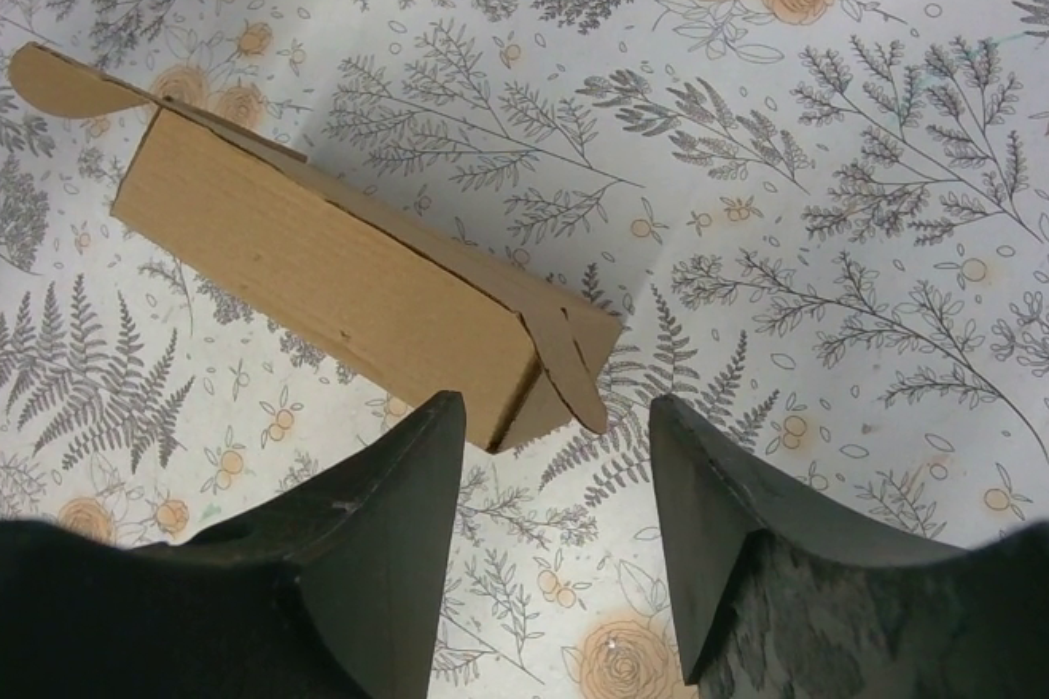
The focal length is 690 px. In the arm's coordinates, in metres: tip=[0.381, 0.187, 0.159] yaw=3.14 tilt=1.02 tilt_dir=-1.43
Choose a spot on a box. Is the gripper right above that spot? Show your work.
Box: pixel (441, 324)
Going straight down, the gripper lands at: (642, 409)
Error right in the picture ~ -0.053 m
Error up in the picture ~ 0.028 m
Picture right, in the arm's axes = (cos(yaw), sin(yaw)) = (cos(3.14), sin(3.14)) = (-1.000, 0.002)
Picture up, in the arm's axes = (-sin(yaw), cos(yaw)) = (-0.002, -1.000)
Move = error right * picture right + error up * picture up = -0.053 * (-1.000, 0.002) + 0.028 * (-0.002, -1.000) = (0.053, -0.028) m
Target = tip + move = (0.381, 0.187) + (0.053, -0.028) = (0.434, 0.159) m
Length of the move = sqrt(0.053**2 + (-0.028)**2) = 0.060 m
Lined up (within 0.02 m)? 0.060 >= 0.02, so no
